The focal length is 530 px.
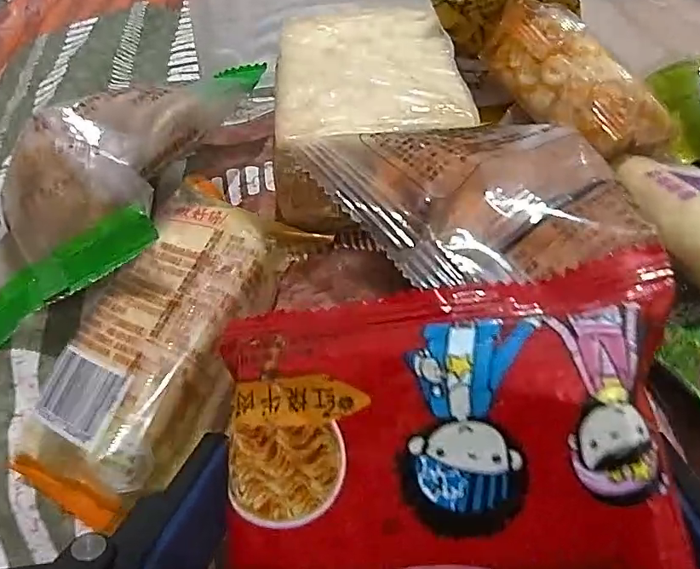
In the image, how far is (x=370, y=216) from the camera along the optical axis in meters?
0.115

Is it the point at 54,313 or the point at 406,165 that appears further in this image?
the point at 54,313

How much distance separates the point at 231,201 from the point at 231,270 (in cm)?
4.9

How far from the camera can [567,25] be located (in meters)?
0.140

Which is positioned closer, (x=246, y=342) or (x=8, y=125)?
(x=246, y=342)

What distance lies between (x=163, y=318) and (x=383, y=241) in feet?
0.186

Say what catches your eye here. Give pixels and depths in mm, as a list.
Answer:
- red noodle pack [461,514]: 69 mm

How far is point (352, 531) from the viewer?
7.2 centimetres

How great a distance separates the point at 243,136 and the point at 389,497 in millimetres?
157

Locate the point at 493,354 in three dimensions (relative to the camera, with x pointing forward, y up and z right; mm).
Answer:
(79, -11, 22)

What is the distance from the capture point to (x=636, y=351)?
0.077 m

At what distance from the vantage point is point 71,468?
106mm

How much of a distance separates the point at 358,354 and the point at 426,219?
0.037 metres

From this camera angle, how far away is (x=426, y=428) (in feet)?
0.252

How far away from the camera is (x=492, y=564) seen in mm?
64

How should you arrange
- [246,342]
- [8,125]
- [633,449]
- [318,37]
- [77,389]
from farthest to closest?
[8,125], [318,37], [77,389], [246,342], [633,449]

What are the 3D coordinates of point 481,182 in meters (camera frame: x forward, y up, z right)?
(0.109, 0.022, 0.028)

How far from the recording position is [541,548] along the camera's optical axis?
0.064m
